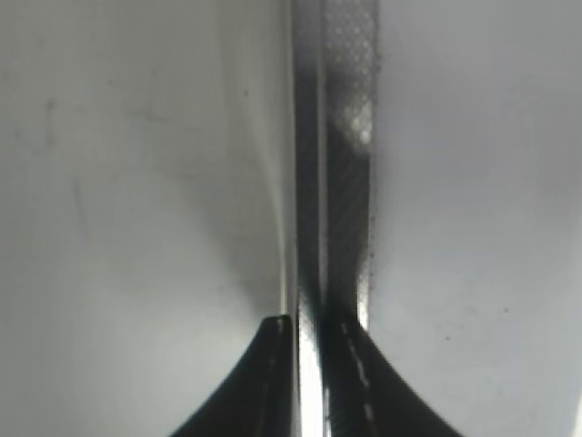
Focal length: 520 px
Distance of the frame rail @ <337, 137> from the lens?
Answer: About 0.099 m from the camera.
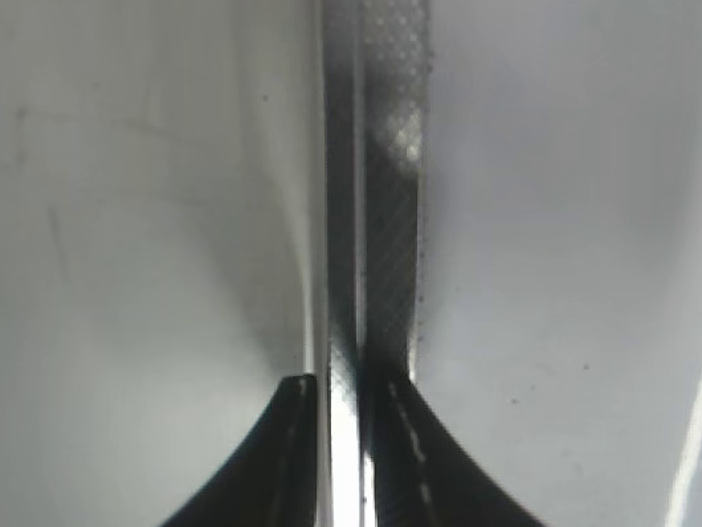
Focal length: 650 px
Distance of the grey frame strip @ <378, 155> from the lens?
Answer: About 0.098 m from the camera.
